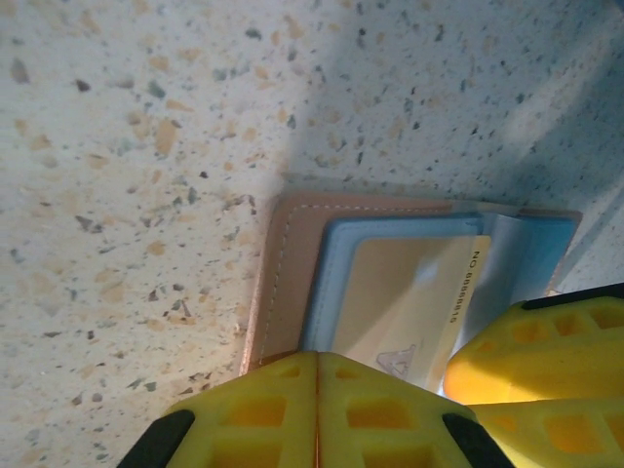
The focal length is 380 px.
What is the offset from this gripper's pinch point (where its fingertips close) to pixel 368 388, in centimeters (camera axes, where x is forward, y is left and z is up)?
(-2.2, -0.9, 0.5)

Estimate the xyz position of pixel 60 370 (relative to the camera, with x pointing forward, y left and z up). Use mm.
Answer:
(67, 45, -24)

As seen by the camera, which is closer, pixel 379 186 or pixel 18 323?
pixel 18 323

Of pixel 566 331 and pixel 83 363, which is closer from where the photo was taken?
pixel 83 363

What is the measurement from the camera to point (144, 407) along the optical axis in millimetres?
80

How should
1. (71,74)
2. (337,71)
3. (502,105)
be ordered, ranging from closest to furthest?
(71,74), (337,71), (502,105)

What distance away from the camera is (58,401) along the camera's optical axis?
0.224 feet

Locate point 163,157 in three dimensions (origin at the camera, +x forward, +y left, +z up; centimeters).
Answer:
(6.3, 2.5, 1.3)

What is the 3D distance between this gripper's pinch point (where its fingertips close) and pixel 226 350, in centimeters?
2.3

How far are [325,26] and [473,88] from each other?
5.2cm

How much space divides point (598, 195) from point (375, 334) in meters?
0.161

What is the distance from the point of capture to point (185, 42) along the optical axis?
59 millimetres

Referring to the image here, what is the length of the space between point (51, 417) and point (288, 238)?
55 millimetres

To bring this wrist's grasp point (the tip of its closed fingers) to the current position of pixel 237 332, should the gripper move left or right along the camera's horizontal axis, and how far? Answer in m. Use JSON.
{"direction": "left", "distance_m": 0.018}

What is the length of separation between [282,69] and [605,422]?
0.349 ft

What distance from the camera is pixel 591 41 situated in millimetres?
130

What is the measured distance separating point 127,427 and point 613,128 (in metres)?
0.216

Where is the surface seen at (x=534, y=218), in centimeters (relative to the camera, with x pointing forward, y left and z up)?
(14.1, -8.3, 0.5)

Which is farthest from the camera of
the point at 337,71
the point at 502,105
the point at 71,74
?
the point at 502,105

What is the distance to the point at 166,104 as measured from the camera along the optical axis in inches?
2.39

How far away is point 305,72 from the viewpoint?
2.87 inches

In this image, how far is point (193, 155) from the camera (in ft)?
0.217

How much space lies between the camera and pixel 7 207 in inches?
2.11

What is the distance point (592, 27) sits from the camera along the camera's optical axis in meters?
0.127

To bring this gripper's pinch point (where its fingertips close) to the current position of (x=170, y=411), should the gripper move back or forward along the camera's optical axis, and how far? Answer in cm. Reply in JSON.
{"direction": "back", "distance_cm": 2.8}

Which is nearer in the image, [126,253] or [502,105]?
[126,253]
